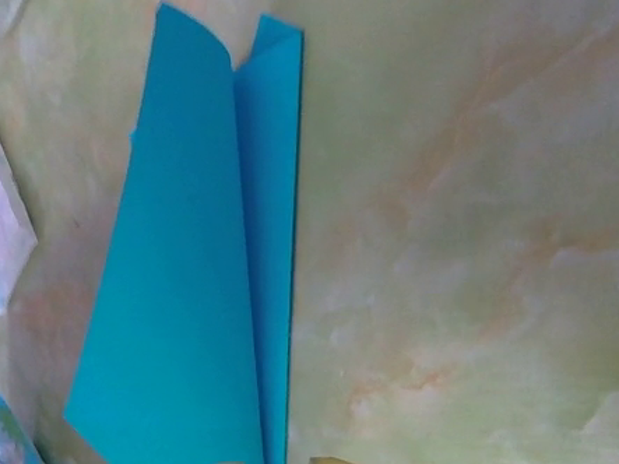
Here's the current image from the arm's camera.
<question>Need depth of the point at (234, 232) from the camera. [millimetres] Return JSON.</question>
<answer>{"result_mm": 148}</answer>
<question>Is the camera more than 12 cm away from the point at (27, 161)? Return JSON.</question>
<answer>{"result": true}</answer>
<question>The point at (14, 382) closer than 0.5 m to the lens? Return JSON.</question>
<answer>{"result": true}</answer>
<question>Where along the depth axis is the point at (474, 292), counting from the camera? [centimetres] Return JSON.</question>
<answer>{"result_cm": 12.1}</answer>
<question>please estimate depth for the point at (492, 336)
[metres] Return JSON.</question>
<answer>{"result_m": 0.120}</answer>
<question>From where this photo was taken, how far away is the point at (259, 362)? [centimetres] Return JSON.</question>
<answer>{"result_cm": 16.7}</answer>
